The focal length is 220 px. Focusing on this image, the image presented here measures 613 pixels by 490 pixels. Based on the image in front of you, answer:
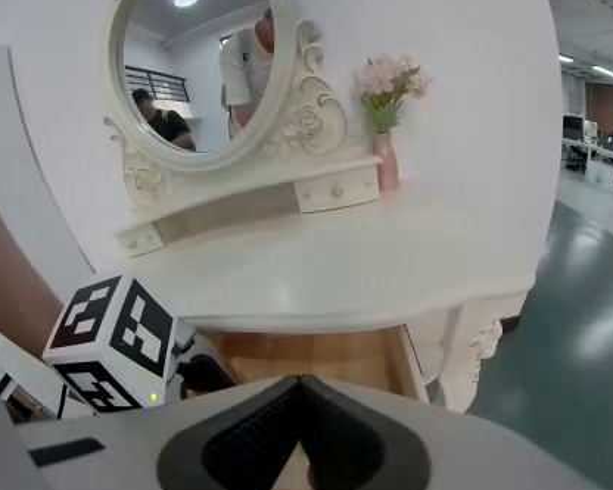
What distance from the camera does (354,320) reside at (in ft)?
0.673

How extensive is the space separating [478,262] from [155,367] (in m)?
0.330

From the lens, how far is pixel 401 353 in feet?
0.766

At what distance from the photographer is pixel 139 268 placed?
474mm

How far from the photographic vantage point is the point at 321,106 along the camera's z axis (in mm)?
475

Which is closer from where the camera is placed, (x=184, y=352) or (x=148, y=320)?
(x=148, y=320)

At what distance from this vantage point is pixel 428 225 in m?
0.325

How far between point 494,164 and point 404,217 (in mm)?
415

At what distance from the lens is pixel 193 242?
52.0 centimetres

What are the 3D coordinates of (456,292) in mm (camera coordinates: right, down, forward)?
(152, 45, 198)

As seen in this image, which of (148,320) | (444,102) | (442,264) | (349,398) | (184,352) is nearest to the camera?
(349,398)

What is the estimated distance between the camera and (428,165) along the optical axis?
521 millimetres

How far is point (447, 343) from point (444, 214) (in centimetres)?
21.3

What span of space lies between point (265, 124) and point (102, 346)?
20.76 inches

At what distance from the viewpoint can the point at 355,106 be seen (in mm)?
472

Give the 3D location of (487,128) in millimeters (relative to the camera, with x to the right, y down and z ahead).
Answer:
(467, -317, 466)

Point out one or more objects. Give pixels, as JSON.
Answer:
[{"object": "oval mirror", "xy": [196, 49]}]

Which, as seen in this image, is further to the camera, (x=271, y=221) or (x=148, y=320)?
(x=271, y=221)
